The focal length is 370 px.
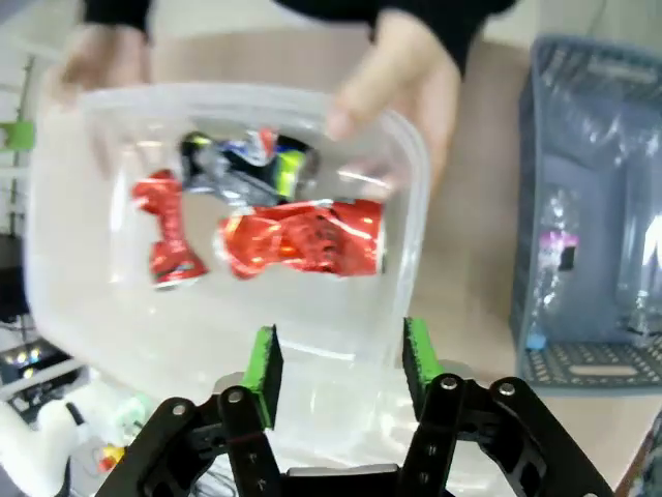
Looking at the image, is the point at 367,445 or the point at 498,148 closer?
the point at 498,148

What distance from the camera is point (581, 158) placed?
347mm

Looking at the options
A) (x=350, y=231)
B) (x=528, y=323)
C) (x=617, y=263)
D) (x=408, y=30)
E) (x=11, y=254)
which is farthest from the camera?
(x=11, y=254)

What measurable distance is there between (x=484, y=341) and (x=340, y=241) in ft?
0.855

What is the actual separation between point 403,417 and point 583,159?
384 millimetres

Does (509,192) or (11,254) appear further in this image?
(11,254)

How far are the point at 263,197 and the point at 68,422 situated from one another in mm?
702

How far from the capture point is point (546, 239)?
0.349m

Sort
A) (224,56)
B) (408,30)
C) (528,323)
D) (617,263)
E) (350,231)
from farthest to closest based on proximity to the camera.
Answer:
(224,56), (617,263), (528,323), (350,231), (408,30)

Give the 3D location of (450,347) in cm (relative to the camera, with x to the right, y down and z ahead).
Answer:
(14.1, 10.8, 42.1)

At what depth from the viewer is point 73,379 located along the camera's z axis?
1.943 metres

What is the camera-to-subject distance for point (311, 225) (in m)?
0.248

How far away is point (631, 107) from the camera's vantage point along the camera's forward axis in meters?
0.315

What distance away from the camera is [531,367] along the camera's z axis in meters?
0.324

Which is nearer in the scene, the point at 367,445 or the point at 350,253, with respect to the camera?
the point at 350,253

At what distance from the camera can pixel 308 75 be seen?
42.6 cm

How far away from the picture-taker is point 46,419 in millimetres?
551

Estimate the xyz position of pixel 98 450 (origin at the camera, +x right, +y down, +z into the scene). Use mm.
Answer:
(-650, 544, 802)

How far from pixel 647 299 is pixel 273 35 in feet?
1.913

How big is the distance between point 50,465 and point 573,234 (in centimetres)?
90.8

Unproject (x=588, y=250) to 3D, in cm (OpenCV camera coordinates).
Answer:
(29.3, -0.7, 35.9)

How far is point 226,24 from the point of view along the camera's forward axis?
1.237m

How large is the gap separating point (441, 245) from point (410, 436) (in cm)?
25.2
